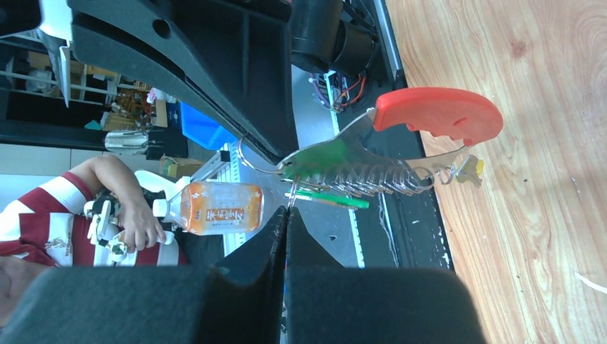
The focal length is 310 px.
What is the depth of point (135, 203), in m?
0.85
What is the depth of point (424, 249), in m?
0.35
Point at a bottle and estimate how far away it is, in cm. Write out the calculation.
Position in the image: (213, 208)
Edge pixels: (152, 208), (262, 208)
Size in the image = 262 − 152 = 110 px
Physical size ≈ 20.0 cm
Distance = focal length × physical size / size in the image = 310 × 20.0 / 110 = 56.4 cm
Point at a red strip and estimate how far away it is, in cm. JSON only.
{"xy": [74, 179], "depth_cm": 89.7}
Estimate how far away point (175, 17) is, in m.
0.14
